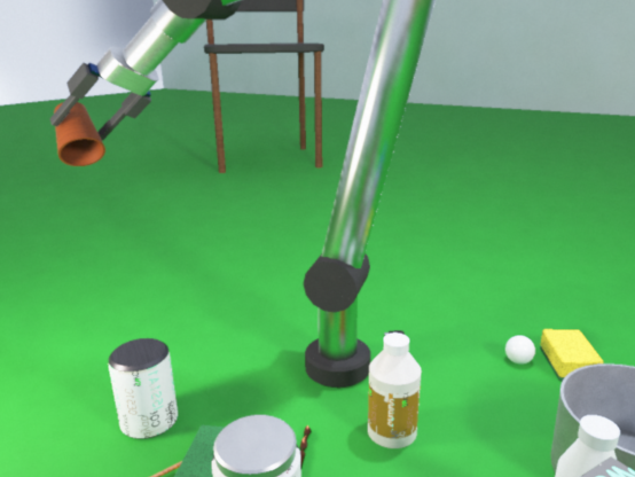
Give an estimate of the distance between the spot at (x=42, y=296) and the can at pixel (x=143, y=388). Use mm. -> 543 mm
How far back from the lens is the spot at (x=203, y=242), in mm? -> 1339 mm
How far off is the can at pixel (x=143, y=388) from whoever took this picture, in mm? -> 649 mm
Which is at less depth: the jar at pixel (x=257, y=471) or the spot at (x=271, y=393)? -> the jar at pixel (x=257, y=471)
distance camera the cup at pixel (x=77, y=130)
Use mm. -> 779 mm
